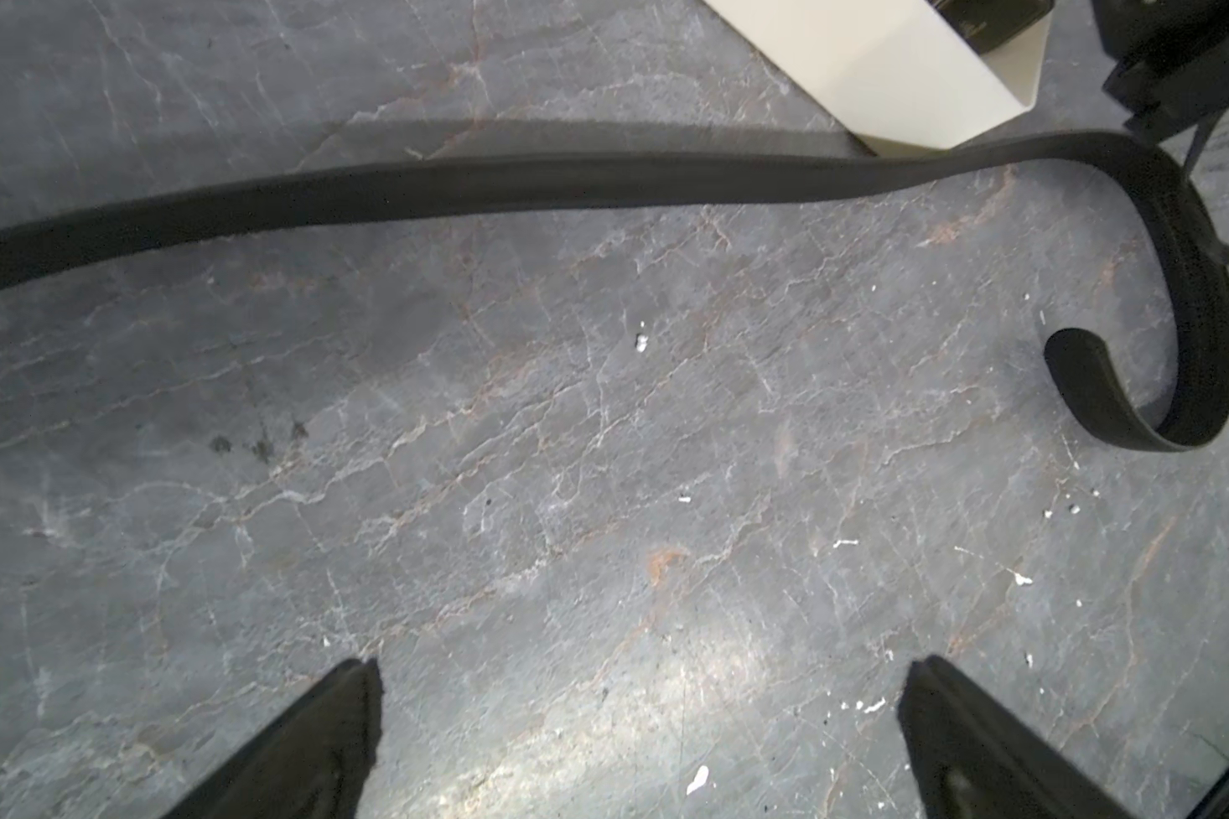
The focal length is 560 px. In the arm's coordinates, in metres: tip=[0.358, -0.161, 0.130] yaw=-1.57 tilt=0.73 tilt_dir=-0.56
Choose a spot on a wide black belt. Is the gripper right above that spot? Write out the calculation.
Wide black belt: pixel (724, 175)
Where the gripper would land: (495, 547)
Error right in the picture ≈ 0.096 m
Error up in the picture ≈ 0.147 m
Picture right, in the arm's axes = (cos(yaw), sin(yaw)) = (cos(-1.57), sin(-1.57)) = (0.001, -1.000)
Picture up, in the arm's axes = (-sin(yaw), cos(yaw)) = (1.000, 0.001)
Move = error right · picture right + error up · picture up = 0.096 · (0.001, -1.000) + 0.147 · (1.000, 0.001) = (0.147, -0.096) m
New position = tip + move = (0.358, -0.161) + (0.147, -0.096) = (0.505, -0.257) m
Distance to move = √(0.147² + (-0.096)²) = 0.176 m
Lined up (within 0.02 m)? 0.176 ≥ 0.02, so no
